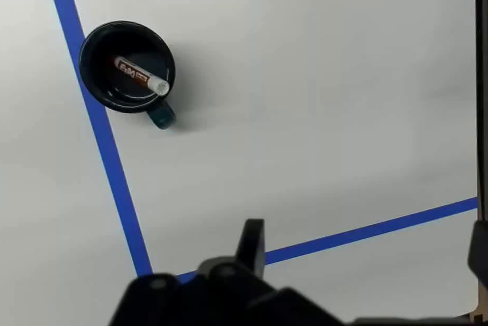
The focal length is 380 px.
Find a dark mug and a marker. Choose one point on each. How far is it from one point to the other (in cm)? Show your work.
Dark mug: at (121, 38), depth ≈ 46.9 cm
Marker: at (142, 76), depth ≈ 45.7 cm
Gap across the image ≈ 5.8 cm
Depth gap = 46.9 - 45.7 = 1.2 cm
Distance = √(gap across the image² + depth gap²) = √(5.8² + 1.2²) = 5.9 cm
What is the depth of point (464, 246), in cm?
77.5
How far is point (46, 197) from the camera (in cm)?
55.2
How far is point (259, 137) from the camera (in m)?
0.60
